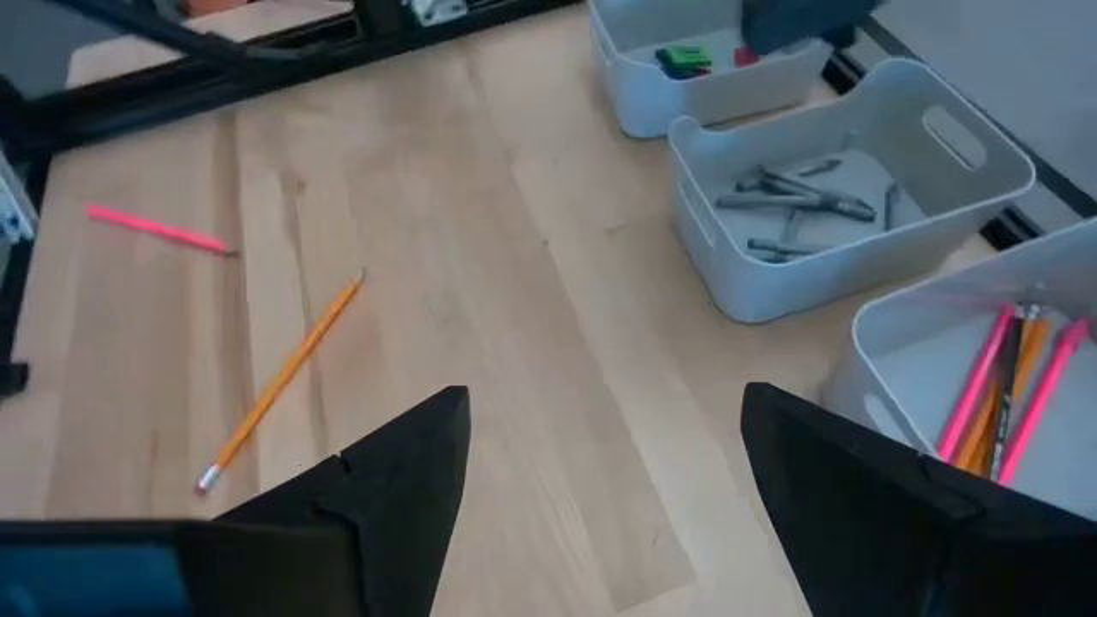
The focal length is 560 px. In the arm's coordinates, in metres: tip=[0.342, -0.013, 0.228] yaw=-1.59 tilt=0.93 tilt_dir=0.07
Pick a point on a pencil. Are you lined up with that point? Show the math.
Pencil: at (261, 408)
Where the gripper would land if lowered vertically: (619, 571)
Error right in the image ≈ -0.238 m
Error up in the image ≈ 0.103 m
Image right, in the arm's axes = (cos(yaw), sin(yaw)) = (cos(-1.59), sin(-1.59)) = (-0.019, -1.000)
Image up, in the arm's axes = (-sin(yaw), cos(yaw)) = (1.000, -0.019)
Move = error right × image right + error up × image up = -0.238 × (-0.019, -1.000) + 0.103 × (1.000, -0.019) = (0.108, 0.236) m
Goal = tip + move = (0.342, -0.013) + (0.108, 0.236) = (0.450, 0.223) m
Distance to move = √(0.108² + 0.236²) = 0.260 m
Lined up (within 0.02 m)? 0.260 ≥ 0.02, so no
